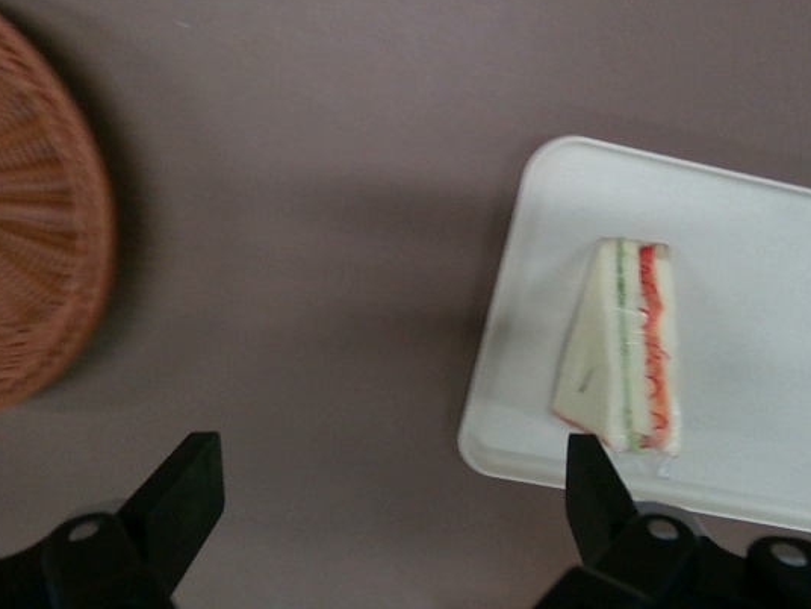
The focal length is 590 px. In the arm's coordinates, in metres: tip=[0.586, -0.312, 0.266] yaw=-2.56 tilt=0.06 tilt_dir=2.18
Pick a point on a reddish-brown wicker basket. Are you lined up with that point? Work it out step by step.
Reddish-brown wicker basket: at (34, 203)
Spot straight below the gripper: (422, 243)
Gap right in the picture ≈ -0.263 m
Gap up in the picture ≈ 0.034 m
Picture right, in the arm's axes = (cos(yaw), sin(yaw)) = (cos(-2.56), sin(-2.56)) = (-0.836, -0.549)
Picture up, in the arm's axes = (-sin(yaw), cos(yaw)) = (0.549, -0.836)
Move = gap right × picture right + gap up × picture up = -0.263 × (-0.836, -0.549) + 0.034 × (0.549, -0.836) = (0.239, 0.116) m
Target = tip + move = (0.586, -0.312) + (0.239, 0.116) = (0.825, -0.196) m
Length of the move = √(0.239² + 0.116²) = 0.266 m
Lined up (within 0.02 m)? 0.266 ≥ 0.02, so no
